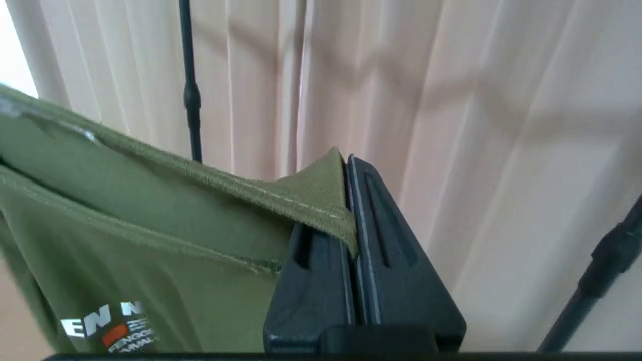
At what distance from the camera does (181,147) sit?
1056 millimetres

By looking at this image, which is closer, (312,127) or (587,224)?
(587,224)

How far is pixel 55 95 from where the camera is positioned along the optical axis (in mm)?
1294

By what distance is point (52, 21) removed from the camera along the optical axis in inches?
45.30

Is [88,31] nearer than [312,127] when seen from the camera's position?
No

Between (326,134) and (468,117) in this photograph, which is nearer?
(468,117)

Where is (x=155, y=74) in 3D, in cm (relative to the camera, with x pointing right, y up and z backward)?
(-50.0, 33.0, -97.8)

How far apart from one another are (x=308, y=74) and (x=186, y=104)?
0.28m

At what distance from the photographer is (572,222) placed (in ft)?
2.08

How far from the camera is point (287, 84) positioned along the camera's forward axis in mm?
793

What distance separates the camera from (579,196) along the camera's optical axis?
612 mm

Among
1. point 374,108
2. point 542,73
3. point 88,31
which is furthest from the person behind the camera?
point 88,31

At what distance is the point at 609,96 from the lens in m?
0.53

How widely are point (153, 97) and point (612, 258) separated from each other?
44.67 inches

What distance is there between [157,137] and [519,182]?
105.4 cm

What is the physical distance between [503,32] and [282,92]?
0.49 m

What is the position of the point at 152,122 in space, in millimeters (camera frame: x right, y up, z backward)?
(-556, 200, -1070)

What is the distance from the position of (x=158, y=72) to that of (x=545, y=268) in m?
1.13

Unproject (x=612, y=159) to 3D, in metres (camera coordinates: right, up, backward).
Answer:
(0.513, 0.041, -0.564)

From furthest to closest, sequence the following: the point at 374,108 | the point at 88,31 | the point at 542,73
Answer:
the point at 88,31 > the point at 374,108 > the point at 542,73

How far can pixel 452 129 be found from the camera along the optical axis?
26.41 inches

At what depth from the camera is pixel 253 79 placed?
2.789 feet

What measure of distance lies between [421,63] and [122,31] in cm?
89.6
